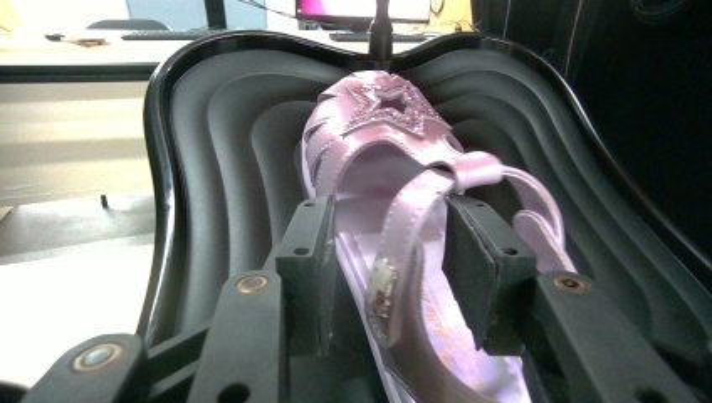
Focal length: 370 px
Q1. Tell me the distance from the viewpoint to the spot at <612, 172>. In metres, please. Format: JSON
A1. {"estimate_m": 0.221}

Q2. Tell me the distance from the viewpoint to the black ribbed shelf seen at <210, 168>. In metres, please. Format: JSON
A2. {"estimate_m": 0.190}

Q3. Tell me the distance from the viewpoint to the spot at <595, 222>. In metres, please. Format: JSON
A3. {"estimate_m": 0.208}

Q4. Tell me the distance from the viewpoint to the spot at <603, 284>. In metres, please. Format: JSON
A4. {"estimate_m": 0.187}

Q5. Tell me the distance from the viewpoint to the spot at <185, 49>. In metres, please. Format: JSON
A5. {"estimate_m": 0.225}

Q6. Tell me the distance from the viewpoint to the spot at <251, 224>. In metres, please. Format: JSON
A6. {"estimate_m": 0.177}

